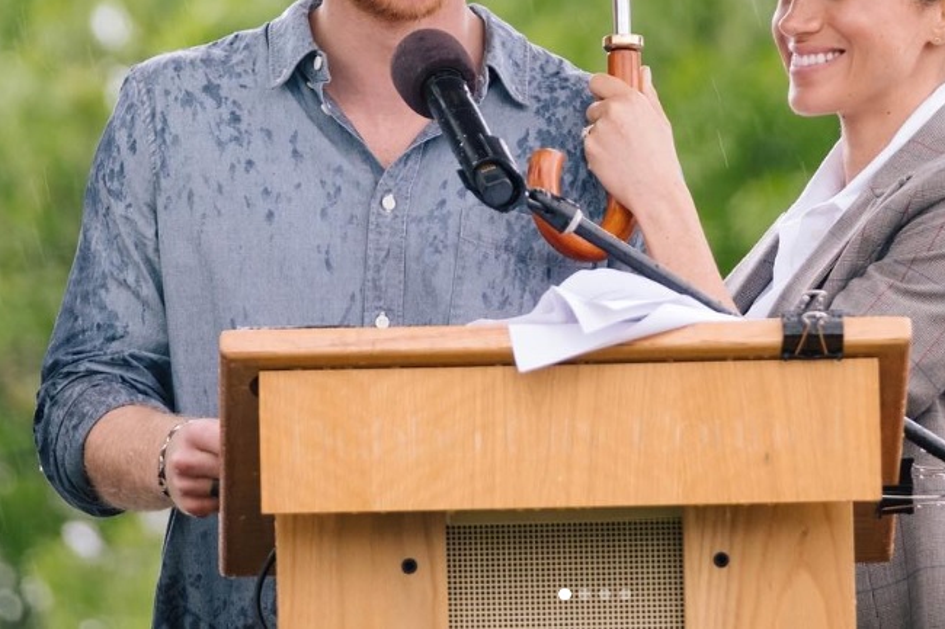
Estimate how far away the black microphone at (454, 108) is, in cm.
696.9
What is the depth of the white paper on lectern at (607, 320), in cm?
586.7
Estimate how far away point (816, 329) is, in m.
5.81
